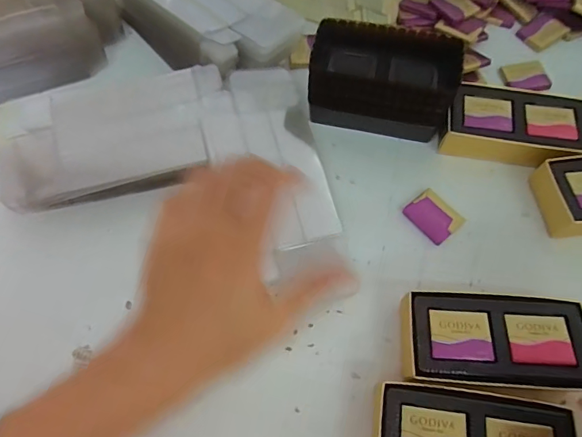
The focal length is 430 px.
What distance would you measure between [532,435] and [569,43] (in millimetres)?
373

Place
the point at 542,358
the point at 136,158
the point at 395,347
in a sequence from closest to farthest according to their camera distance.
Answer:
1. the point at 542,358
2. the point at 395,347
3. the point at 136,158

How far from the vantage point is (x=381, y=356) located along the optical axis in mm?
306

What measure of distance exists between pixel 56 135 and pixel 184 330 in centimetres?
22.1

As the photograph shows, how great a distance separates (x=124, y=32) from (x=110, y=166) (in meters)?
0.177

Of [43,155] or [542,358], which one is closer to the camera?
[542,358]

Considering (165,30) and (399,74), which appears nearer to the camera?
(399,74)

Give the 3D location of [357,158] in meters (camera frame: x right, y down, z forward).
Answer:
(0.058, -0.052, 0.374)

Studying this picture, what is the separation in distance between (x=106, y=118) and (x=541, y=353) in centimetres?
36.0

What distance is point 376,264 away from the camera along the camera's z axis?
335mm

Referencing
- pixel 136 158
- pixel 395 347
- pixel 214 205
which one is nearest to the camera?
pixel 214 205

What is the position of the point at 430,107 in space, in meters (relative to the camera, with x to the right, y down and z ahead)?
(0.109, -0.087, 0.338)

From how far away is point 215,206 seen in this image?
220mm

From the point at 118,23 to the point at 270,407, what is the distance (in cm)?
38.5

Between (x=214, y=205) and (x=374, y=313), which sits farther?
(x=374, y=313)

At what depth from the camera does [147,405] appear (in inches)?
8.52

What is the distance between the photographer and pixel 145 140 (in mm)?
348

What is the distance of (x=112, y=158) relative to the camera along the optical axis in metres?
0.342

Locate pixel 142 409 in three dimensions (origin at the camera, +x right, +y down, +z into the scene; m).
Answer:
(-0.074, 0.095, 0.216)

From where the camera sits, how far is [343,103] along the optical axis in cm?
35.5

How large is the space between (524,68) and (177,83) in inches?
12.76

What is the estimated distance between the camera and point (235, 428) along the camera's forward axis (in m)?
0.285

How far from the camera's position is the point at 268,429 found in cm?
28.6
